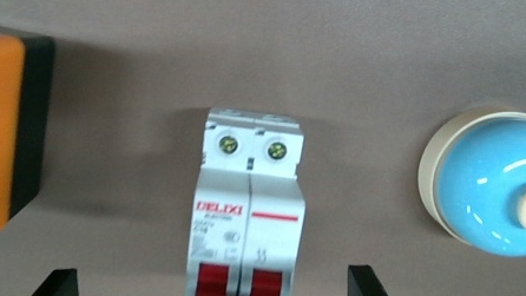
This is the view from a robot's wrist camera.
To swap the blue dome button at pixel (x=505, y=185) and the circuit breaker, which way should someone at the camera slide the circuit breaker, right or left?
right
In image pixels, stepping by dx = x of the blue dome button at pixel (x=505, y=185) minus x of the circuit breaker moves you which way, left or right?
right
